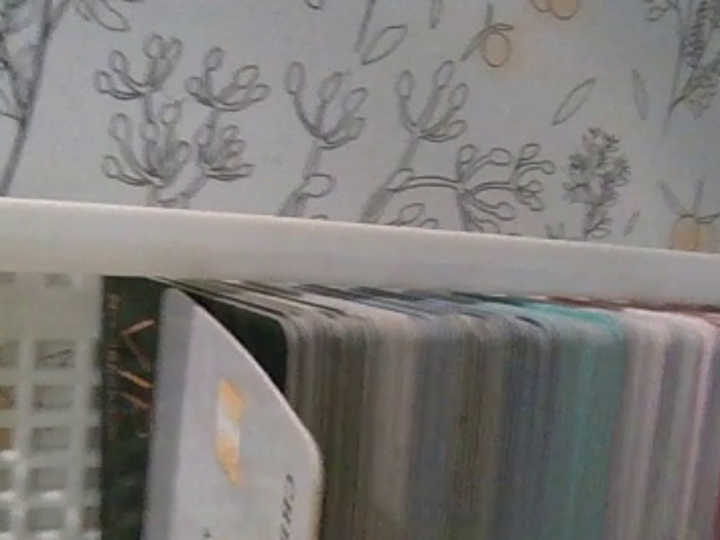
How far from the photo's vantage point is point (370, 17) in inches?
5.97

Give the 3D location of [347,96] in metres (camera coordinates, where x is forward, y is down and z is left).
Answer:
(0.151, -0.032, 0.003)

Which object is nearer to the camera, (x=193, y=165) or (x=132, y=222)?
(x=132, y=222)

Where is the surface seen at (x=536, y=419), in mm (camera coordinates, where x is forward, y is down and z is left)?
(108, 20, -23)

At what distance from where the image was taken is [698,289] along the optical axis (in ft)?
0.470

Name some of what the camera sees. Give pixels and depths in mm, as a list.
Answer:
- pale plastic credit card (240, 478): 86 mm

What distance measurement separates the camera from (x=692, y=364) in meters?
0.121

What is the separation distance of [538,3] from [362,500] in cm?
11.6

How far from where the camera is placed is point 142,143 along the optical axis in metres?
0.134

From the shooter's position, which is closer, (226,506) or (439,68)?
(226,506)

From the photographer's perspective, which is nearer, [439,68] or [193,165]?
[193,165]

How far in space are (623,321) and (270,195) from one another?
65 millimetres

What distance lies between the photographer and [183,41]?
0.443 feet

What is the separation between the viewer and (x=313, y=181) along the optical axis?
0.150 metres

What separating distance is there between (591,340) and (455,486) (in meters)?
0.028

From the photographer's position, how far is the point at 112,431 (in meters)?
0.128

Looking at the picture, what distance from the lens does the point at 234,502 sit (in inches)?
3.48
